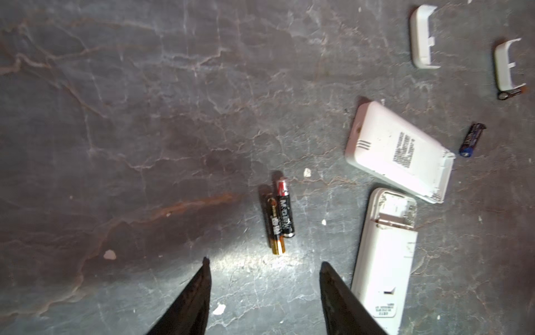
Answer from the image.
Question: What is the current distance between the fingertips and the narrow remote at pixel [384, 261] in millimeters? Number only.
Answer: 131

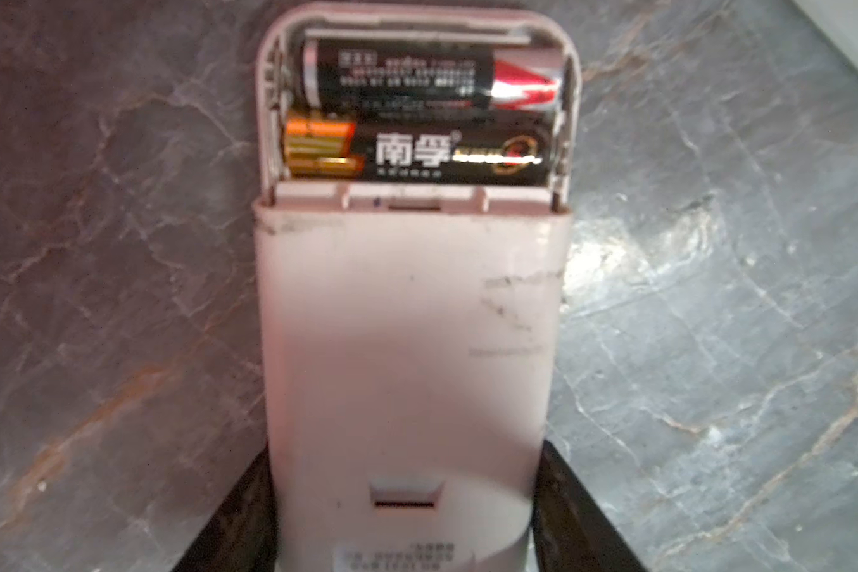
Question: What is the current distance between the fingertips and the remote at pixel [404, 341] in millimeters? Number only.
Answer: 39

